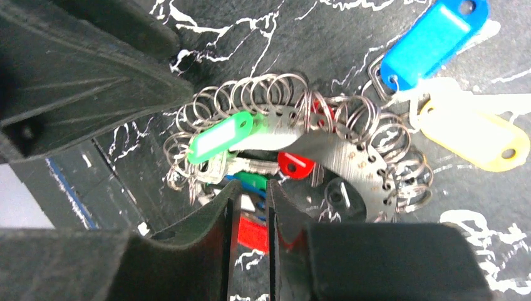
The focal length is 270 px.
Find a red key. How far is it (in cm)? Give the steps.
Position in the image: (295, 165)
Edges: (277, 161), (310, 172)
Apparent span = √((310 - 277)² + (172 - 161)²) = 35 px
True span ≈ 2.1 cm
Depth = focal length × true span / apparent span = 270 × 2.1 / 35 = 16.2 cm
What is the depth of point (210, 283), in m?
0.08
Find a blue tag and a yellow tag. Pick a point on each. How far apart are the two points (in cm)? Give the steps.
Blue tag: pixel (445, 28), depth ≈ 11.6 cm
Yellow tag: pixel (481, 137), depth ≈ 12.7 cm
Offset in the image plane ≈ 5.2 cm
Depth offset = 12.7 - 11.6 = 1.1 cm
Total distance = √(offset in the image plane² + depth offset²) = √(5.2² + 1.1²) = 5.3 cm
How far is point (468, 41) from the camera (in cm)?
11.7
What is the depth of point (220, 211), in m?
0.10
